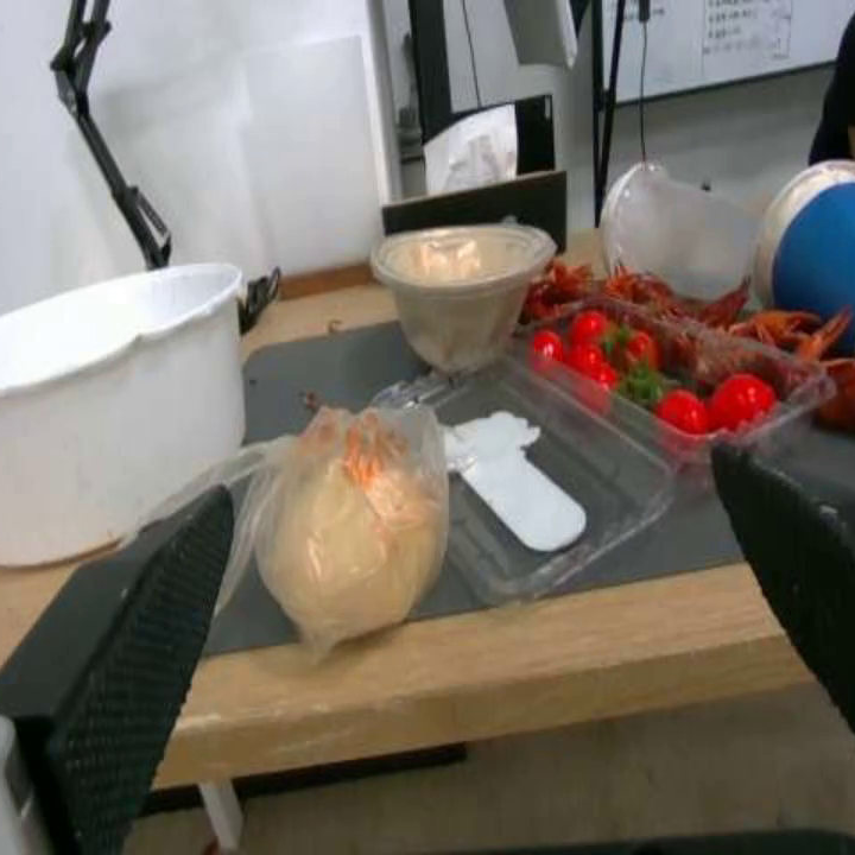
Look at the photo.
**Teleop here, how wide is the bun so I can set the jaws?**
roughly 8.4 centimetres

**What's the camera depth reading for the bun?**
About 23.2 centimetres.

